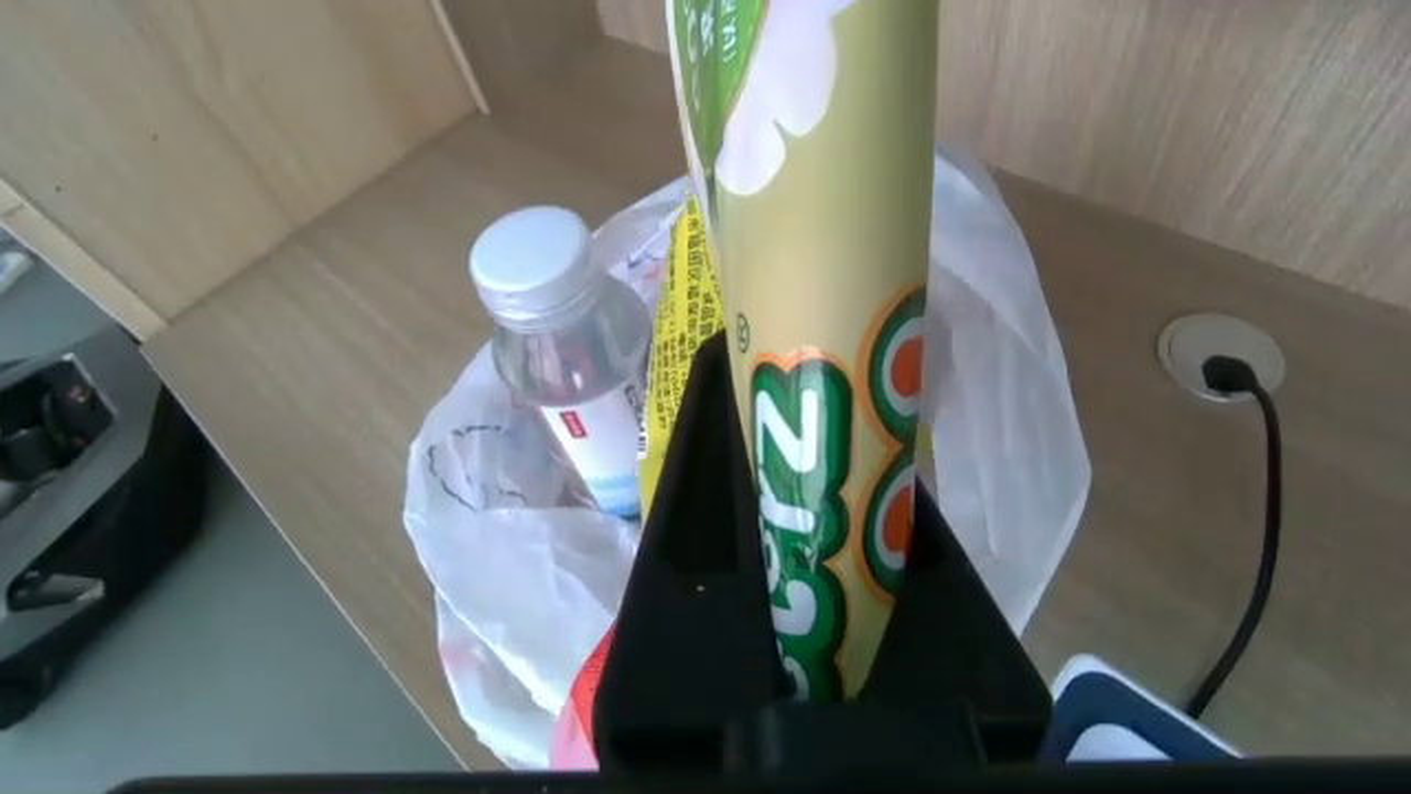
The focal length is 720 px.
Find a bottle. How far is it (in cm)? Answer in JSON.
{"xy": [569, 342], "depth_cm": 21.5}
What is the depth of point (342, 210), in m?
0.551
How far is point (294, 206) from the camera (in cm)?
54.6
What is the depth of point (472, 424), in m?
0.321
